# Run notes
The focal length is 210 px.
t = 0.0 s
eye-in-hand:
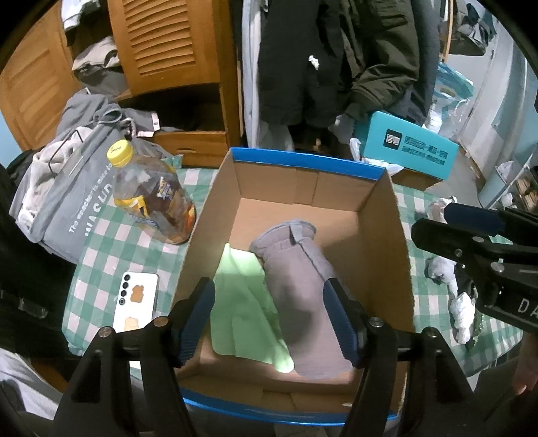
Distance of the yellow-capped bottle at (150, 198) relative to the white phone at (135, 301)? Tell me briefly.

Roughly 0.176 m in a straight line.

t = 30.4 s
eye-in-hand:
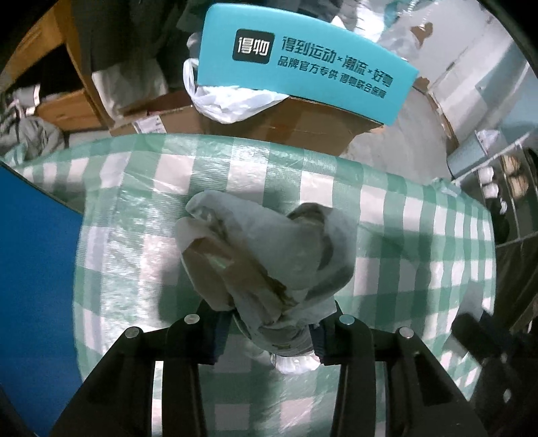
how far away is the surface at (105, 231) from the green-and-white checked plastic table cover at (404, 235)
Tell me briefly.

~0.279 m

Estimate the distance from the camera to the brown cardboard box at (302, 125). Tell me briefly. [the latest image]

0.349 m or so.

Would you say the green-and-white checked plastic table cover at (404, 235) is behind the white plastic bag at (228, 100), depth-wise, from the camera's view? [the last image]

no

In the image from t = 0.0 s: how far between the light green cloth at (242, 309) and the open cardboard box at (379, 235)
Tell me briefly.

0.209 m or so.

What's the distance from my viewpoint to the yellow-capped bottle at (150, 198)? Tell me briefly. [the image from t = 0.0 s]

0.212 m, roughly.

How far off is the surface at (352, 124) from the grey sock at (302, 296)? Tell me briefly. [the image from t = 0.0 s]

It's about 0.543 m.

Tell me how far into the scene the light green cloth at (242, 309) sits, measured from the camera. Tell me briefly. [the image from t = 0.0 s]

I'd estimate 0.253 m.

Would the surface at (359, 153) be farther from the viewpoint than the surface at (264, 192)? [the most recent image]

yes

